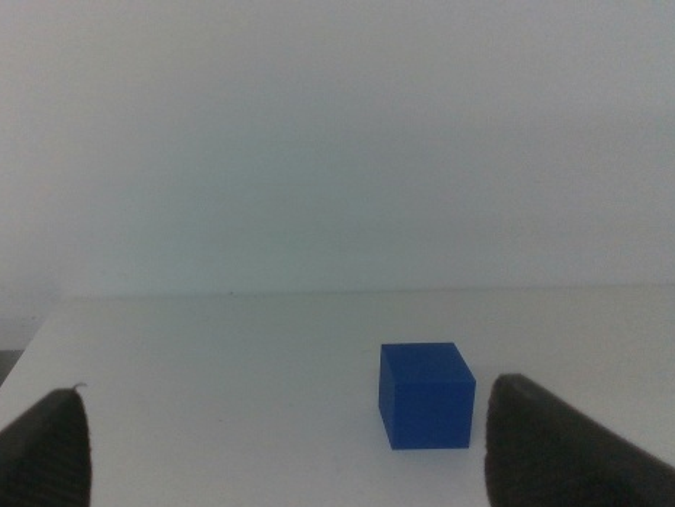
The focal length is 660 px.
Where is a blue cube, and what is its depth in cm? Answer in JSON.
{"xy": [426, 375], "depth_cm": 41.8}
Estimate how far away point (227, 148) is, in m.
0.605
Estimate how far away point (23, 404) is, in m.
0.491
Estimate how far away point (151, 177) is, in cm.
61.5
